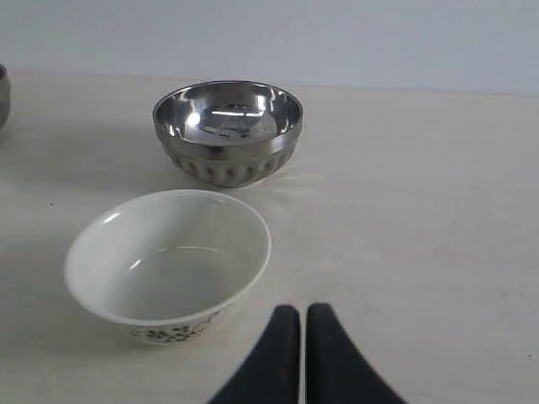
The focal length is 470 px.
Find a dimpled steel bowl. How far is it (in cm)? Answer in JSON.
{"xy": [228, 130], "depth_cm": 47.9}
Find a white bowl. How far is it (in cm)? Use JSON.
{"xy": [169, 263], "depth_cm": 36.6}
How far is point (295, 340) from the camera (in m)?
0.10
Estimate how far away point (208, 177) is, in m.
0.43
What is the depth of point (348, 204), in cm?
44.6
